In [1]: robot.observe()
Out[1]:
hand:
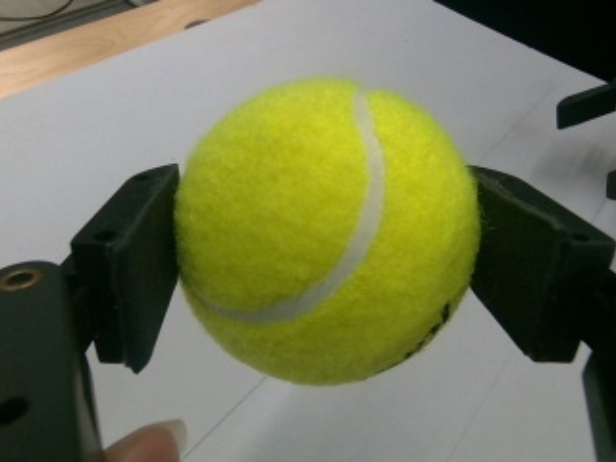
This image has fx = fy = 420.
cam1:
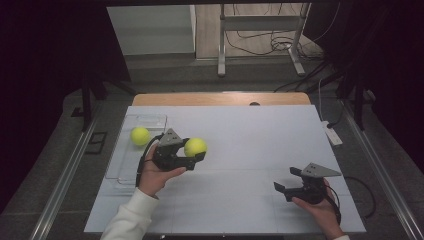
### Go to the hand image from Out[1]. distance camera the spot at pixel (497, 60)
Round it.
approx. 46 centimeters

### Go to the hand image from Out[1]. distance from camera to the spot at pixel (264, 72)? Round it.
approx. 39 centimeters

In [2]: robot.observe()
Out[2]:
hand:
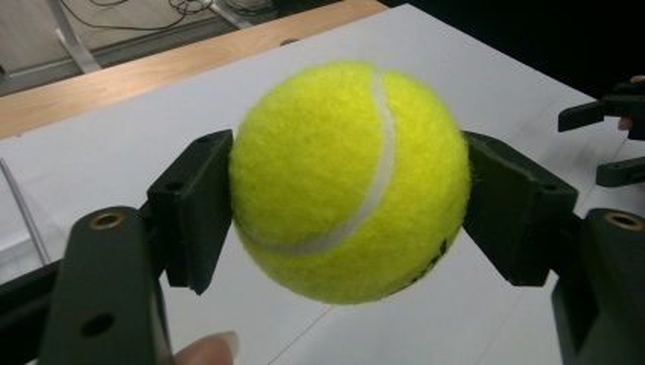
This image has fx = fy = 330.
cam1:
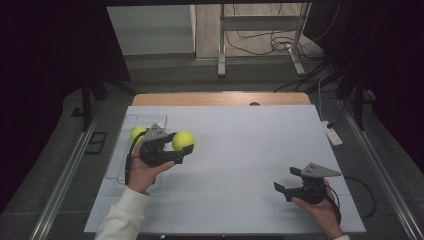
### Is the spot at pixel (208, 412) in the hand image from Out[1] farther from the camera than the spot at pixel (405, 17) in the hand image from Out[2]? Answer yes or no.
no

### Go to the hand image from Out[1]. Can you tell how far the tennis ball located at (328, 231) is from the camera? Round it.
approx. 8 centimeters

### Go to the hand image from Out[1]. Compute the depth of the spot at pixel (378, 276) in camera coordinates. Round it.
approx. 8 centimeters

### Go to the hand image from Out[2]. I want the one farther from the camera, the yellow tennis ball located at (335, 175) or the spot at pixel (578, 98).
the spot at pixel (578, 98)

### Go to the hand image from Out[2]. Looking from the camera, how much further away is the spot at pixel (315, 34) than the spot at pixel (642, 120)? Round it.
approx. 21 centimeters

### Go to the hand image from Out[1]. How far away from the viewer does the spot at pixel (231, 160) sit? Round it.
approx. 8 centimeters

